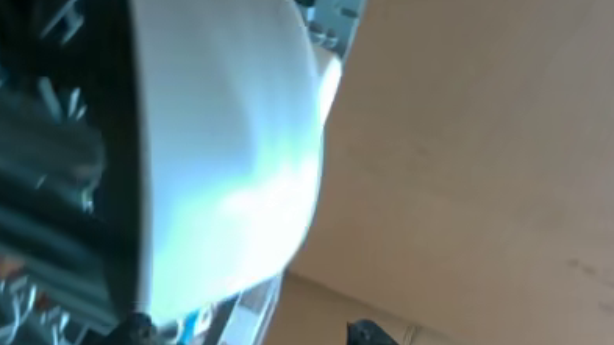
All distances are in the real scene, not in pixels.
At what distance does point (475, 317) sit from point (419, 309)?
0.149m

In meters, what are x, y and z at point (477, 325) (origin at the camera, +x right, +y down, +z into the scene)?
(0.386, 0.351, 1.220)

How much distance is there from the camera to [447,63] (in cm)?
59.1

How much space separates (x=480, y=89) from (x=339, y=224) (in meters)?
0.515

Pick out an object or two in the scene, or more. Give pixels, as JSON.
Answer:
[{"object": "white bowl", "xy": [222, 144]}]

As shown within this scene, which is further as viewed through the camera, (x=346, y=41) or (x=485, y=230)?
(x=485, y=230)

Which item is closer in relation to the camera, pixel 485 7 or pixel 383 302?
pixel 485 7

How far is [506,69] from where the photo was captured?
0.568 metres

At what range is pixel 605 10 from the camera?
0.473 meters

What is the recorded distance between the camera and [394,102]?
0.681 metres

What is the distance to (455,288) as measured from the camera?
1093 mm

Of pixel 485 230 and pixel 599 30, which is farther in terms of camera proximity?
pixel 485 230

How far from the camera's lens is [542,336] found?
111.5 centimetres

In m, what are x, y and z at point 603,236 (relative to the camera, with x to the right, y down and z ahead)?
(0.407, 0.088, 0.748)

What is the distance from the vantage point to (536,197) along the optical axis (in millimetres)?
734

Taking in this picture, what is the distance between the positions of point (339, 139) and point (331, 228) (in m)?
0.341

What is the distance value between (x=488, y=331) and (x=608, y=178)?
26.72 inches

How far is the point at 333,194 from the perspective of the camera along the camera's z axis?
967 mm
